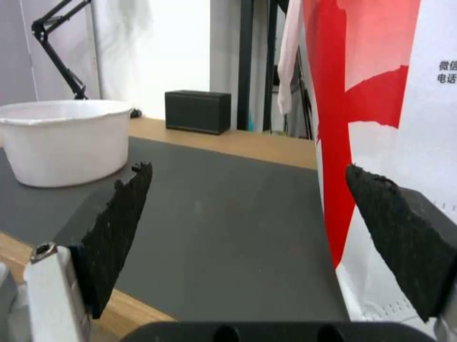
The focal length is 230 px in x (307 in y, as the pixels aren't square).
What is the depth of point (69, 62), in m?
1.016
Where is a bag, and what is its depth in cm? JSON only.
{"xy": [383, 56], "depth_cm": 16.7}
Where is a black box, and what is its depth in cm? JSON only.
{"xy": [202, 112], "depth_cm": 75.9}
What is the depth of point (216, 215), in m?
0.355
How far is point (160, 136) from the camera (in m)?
0.730
